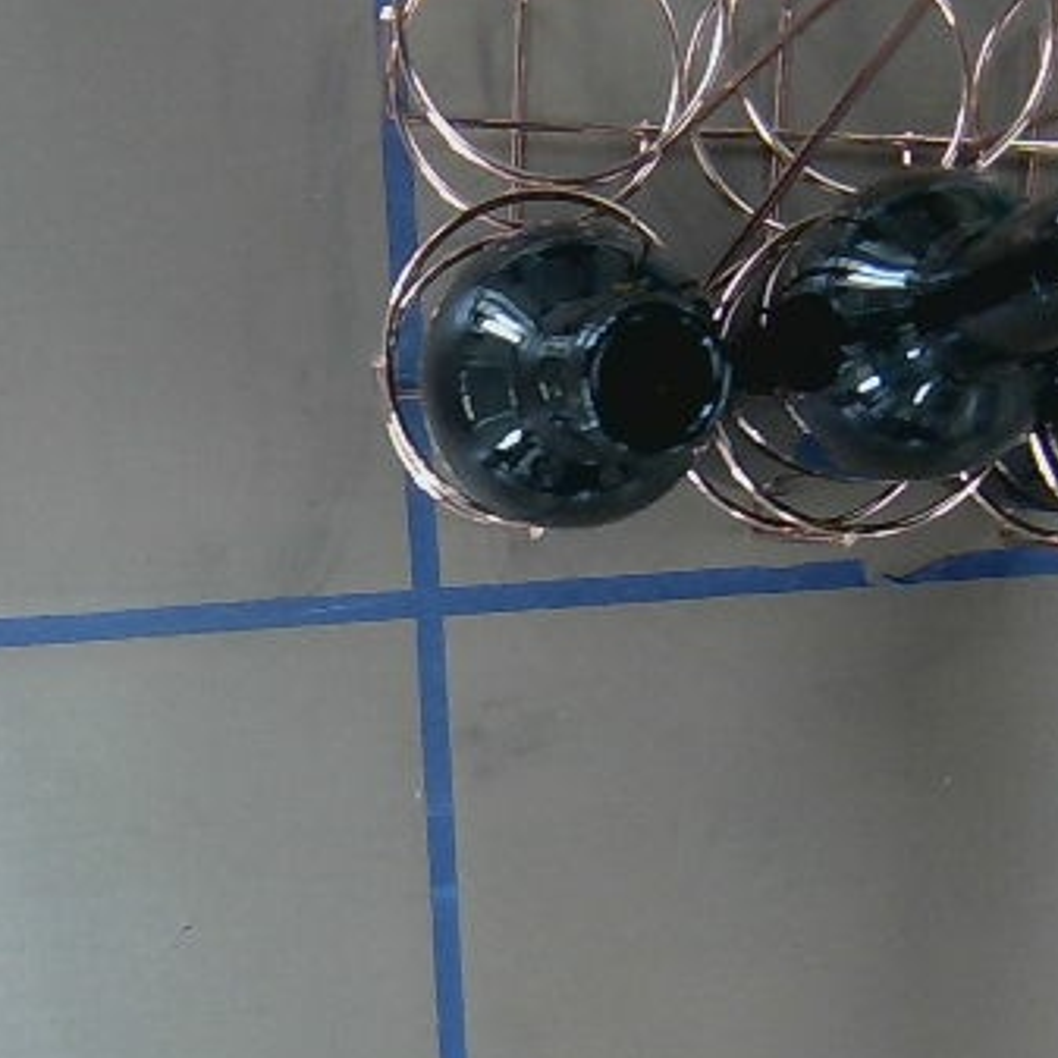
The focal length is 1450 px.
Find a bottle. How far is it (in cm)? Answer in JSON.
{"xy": [569, 362], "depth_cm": 26.7}
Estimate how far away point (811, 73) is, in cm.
48.4
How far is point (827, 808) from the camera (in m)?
0.519
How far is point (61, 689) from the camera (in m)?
0.503
